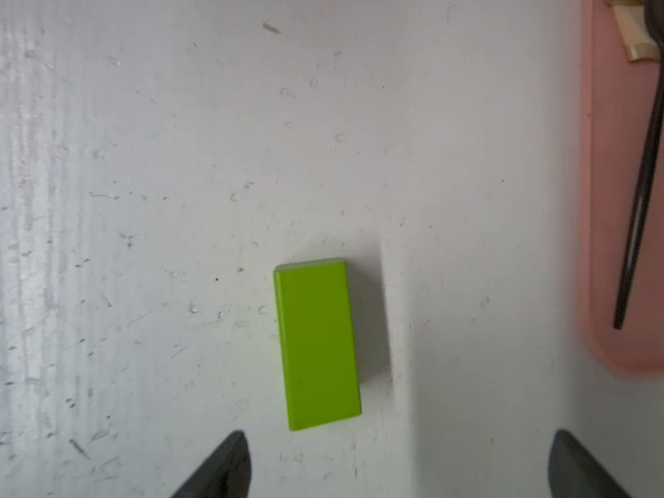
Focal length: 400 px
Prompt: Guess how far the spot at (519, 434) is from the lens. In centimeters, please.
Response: about 20.8 cm

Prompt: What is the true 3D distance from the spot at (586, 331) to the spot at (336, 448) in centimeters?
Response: about 14.5 cm

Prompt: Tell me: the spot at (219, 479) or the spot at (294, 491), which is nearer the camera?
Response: the spot at (219, 479)

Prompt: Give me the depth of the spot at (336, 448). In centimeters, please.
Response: about 20.1 cm

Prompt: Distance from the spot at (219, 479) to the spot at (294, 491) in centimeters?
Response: about 12.9 cm

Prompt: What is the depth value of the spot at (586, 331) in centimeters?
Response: about 20.7 cm

